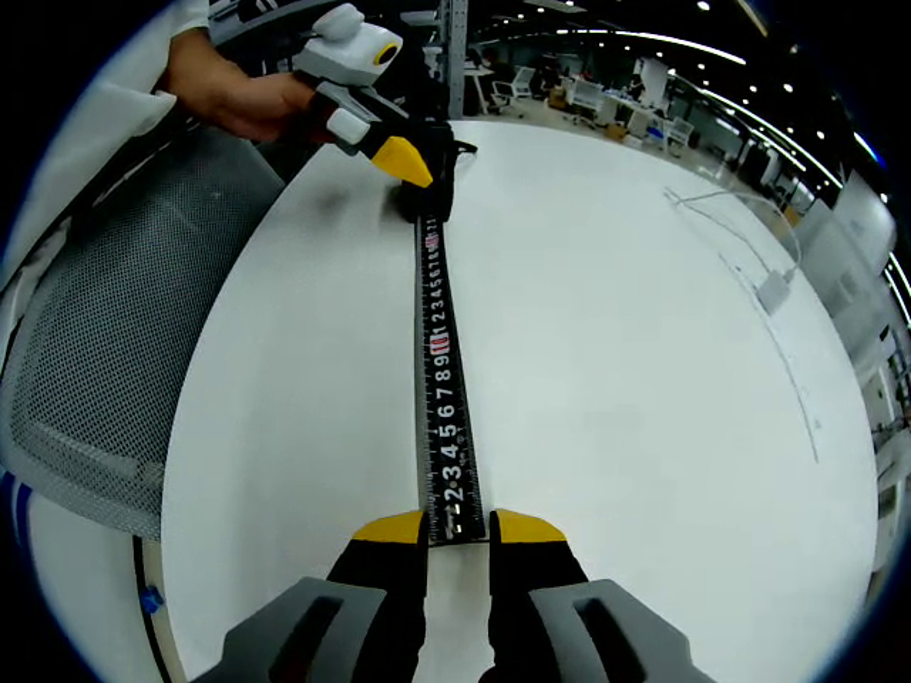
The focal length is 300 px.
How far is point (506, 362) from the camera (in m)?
0.17
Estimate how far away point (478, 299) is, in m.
0.19
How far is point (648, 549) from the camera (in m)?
0.11
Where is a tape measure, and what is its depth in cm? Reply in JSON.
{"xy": [450, 491], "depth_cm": 12.7}
